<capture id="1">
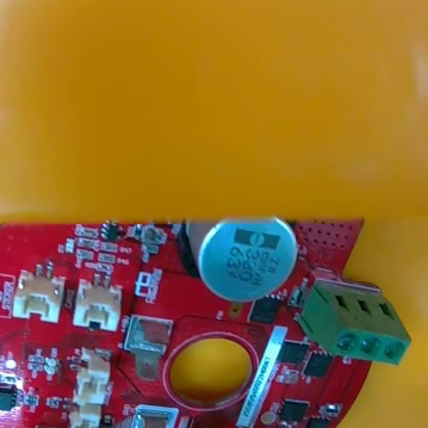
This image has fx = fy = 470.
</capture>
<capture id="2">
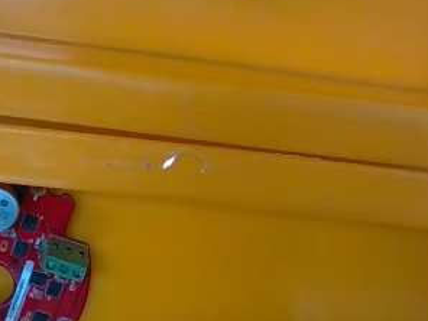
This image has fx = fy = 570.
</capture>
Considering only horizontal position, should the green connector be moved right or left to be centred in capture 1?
left
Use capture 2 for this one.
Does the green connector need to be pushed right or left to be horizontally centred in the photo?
right
